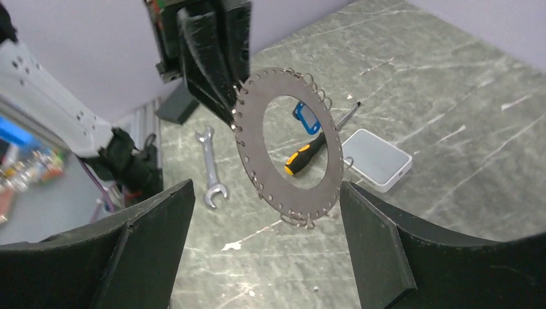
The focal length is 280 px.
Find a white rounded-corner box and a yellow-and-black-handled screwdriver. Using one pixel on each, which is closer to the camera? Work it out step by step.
White rounded-corner box: at (382, 162), depth ≈ 43.0 cm
Yellow-and-black-handled screwdriver: at (298, 161), depth ≈ 48.3 cm
Depths: 43.0 < 48.3
Closer to the camera: white rounded-corner box
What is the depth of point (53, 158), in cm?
79.0
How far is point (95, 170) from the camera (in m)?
0.524
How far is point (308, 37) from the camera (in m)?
0.745
